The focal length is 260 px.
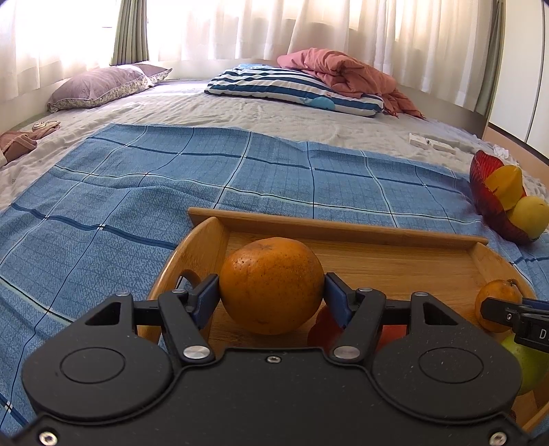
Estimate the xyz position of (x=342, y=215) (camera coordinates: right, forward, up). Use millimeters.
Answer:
(84, 304, 1)

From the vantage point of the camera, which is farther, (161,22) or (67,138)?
(161,22)

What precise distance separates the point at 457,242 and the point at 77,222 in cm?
46.5

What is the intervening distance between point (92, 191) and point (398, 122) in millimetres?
1059

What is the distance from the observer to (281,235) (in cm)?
25.2

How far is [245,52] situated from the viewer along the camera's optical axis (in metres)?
1.262

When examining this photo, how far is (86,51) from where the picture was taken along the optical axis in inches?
33.32

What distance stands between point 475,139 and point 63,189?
1610mm

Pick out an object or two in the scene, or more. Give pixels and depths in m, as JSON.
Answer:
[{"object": "blue cloth", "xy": [172, 192], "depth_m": 0.281}, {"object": "large orange", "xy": [271, 285], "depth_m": 0.125}, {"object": "striped pillow", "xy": [295, 89], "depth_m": 0.880}, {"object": "purple pillow", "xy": [100, 86], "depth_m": 0.808}, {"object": "pink quilt", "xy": [347, 74], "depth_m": 0.855}, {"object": "wooden tray", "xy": [395, 264], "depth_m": 0.238}]

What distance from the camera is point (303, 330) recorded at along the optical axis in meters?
0.166

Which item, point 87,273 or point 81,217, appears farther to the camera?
point 81,217

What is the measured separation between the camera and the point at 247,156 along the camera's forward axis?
408mm

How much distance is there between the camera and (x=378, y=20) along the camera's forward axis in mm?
1072

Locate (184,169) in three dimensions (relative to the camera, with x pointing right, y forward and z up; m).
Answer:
(-0.128, 0.349, 0.067)

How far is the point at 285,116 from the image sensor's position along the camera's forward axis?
713 mm

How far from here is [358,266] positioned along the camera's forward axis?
23.1 centimetres

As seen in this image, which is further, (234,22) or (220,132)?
(234,22)

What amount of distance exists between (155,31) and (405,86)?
158.0cm
